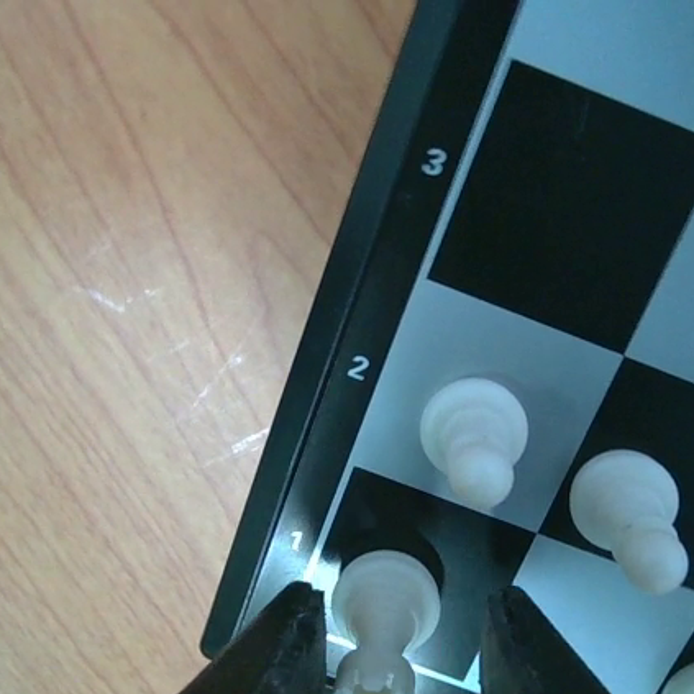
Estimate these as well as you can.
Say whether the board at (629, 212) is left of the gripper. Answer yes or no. no
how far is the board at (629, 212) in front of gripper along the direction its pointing about 22 millimeters
